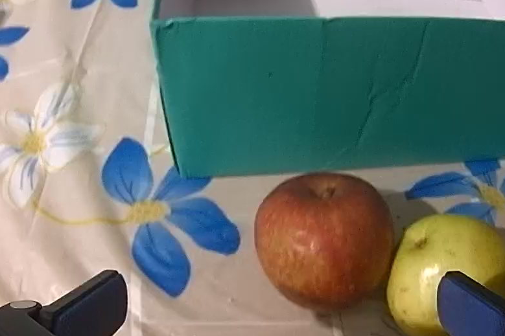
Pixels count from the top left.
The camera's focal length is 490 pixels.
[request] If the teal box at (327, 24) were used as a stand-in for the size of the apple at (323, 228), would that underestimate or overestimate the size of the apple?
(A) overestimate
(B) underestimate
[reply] A
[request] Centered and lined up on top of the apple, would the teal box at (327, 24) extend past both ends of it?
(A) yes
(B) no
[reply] A
